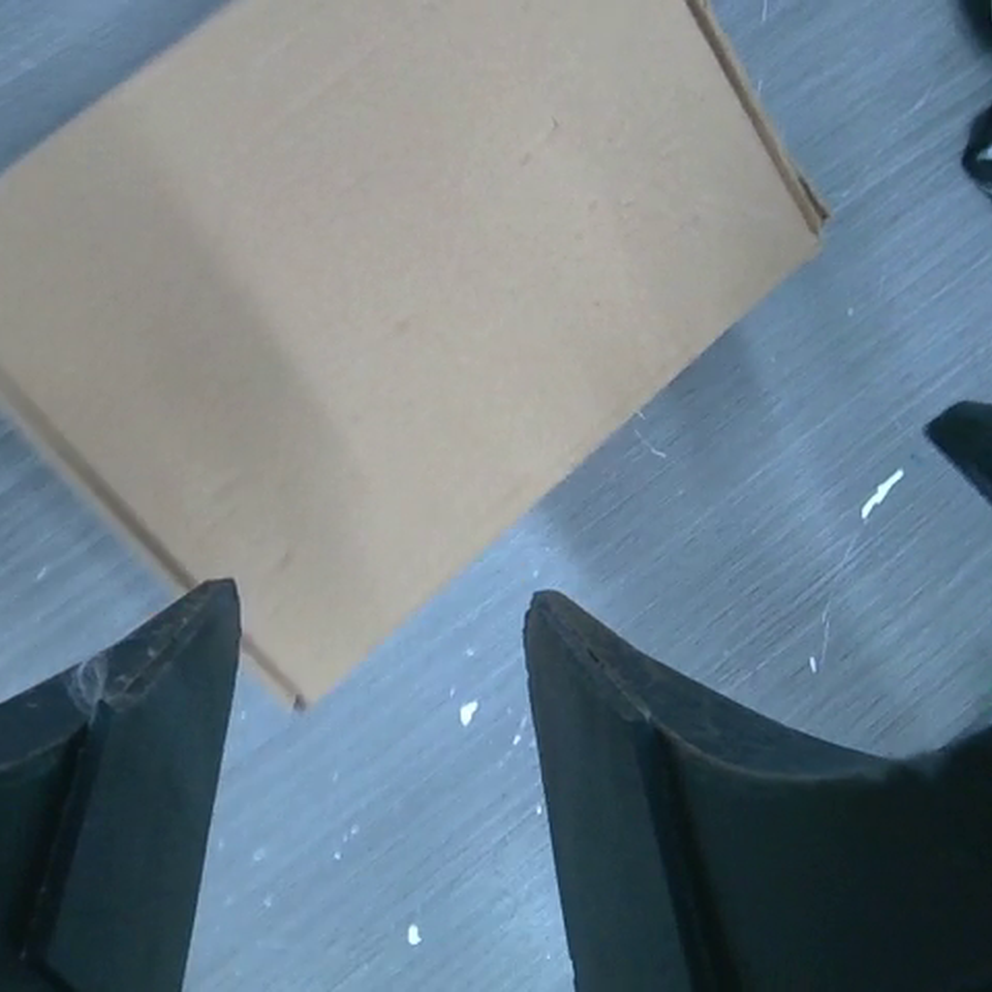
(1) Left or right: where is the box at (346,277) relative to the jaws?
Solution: Confirmed: left.
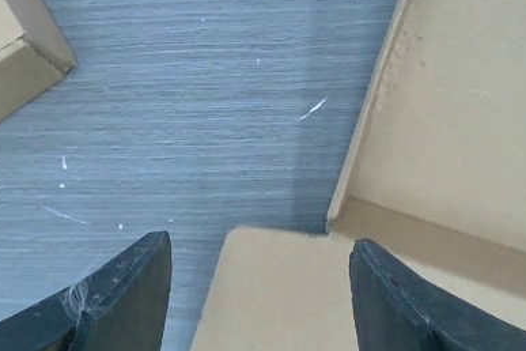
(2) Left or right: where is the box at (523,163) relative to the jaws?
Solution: Confirmed: right.
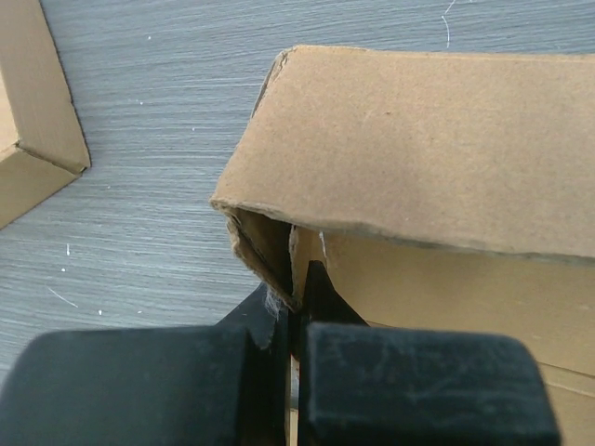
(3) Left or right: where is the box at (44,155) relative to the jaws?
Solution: Confirmed: left.
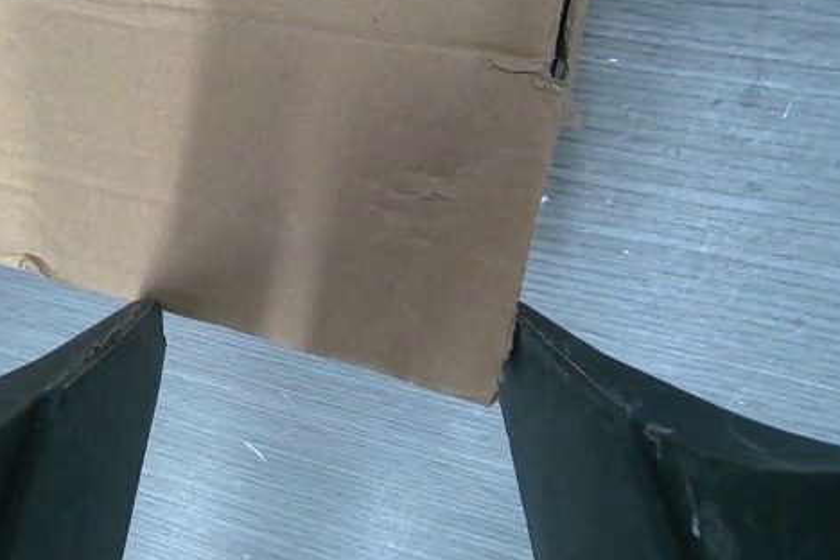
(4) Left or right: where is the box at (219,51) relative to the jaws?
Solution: Confirmed: left.
